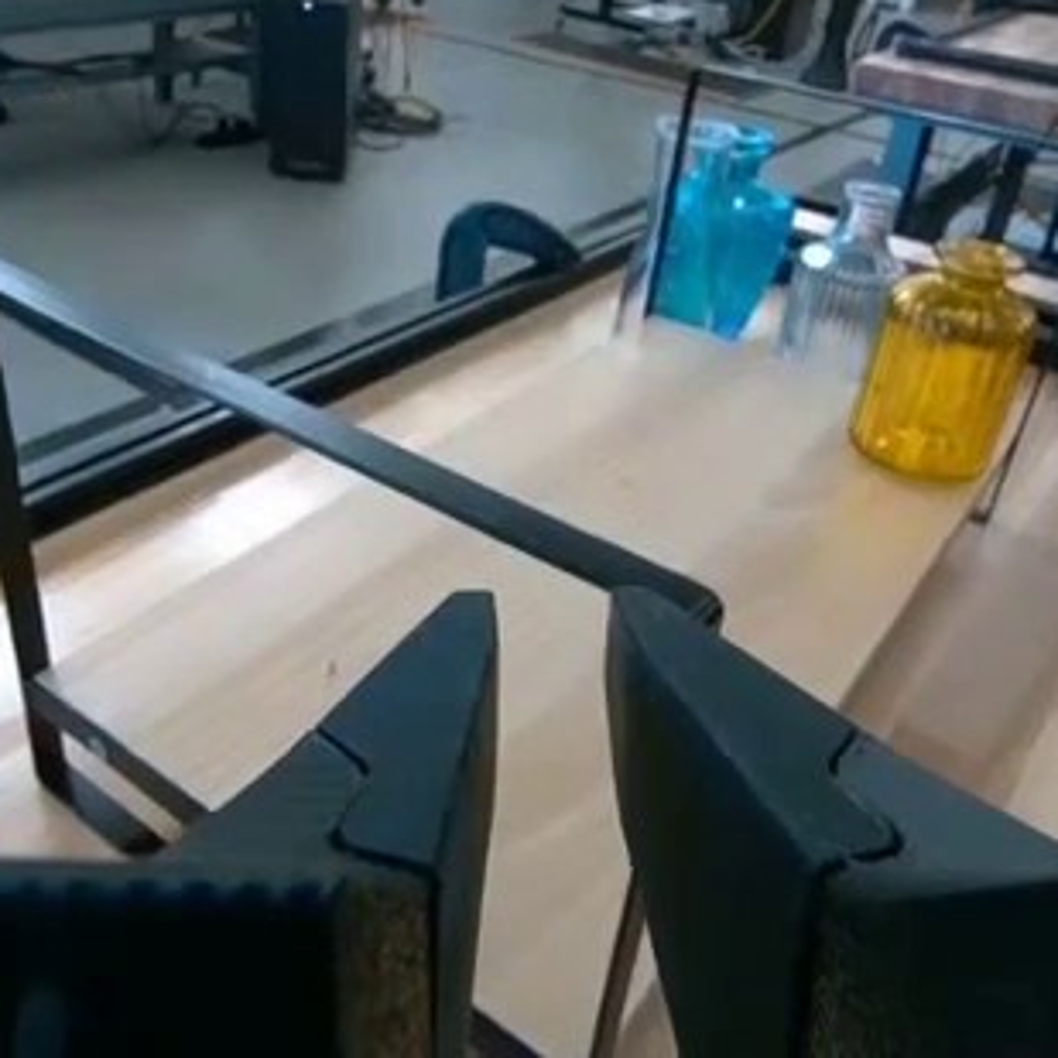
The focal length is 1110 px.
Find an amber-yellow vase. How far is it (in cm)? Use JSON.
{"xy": [953, 350], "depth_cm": 44.7}
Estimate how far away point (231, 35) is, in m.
4.329
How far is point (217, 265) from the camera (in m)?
3.074
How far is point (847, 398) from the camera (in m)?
0.547
